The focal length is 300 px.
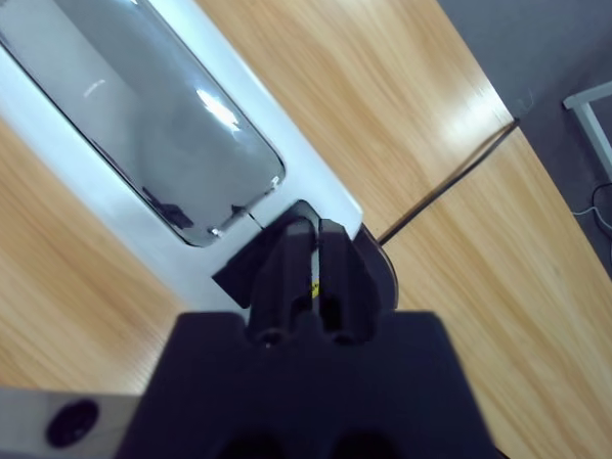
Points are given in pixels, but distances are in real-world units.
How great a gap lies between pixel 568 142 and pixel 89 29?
1.787 meters

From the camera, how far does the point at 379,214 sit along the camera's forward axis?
36.7 centimetres

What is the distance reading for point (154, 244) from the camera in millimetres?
118

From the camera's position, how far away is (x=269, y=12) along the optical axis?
33.8 centimetres

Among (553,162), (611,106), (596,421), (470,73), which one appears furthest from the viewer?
(611,106)

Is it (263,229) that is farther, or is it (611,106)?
(611,106)

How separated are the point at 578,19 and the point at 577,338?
1.705m

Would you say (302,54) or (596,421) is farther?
(596,421)

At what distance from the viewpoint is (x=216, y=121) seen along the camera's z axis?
0.121 m

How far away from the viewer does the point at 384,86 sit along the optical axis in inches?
14.49

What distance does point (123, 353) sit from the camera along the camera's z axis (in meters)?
0.305

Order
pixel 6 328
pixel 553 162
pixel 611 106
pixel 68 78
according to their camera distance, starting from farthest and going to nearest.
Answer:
pixel 611 106 → pixel 553 162 → pixel 6 328 → pixel 68 78

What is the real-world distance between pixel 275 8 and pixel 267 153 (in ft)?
0.983

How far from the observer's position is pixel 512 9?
1.284 metres

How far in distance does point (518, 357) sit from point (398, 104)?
38.0 centimetres

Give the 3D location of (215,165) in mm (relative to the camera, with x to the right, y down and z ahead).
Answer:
(-35, -25, 120)

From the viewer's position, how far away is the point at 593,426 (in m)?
0.447

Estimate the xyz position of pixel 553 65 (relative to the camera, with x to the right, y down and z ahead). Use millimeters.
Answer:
(1088, -722, 1330)

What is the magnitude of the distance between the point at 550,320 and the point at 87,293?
0.583m

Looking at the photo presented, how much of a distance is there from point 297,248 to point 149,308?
28.1 cm

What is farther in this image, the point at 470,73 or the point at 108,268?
the point at 470,73

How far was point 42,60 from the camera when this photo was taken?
106mm

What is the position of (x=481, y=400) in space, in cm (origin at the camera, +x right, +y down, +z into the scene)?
(23.9, 23.3, 40.1)
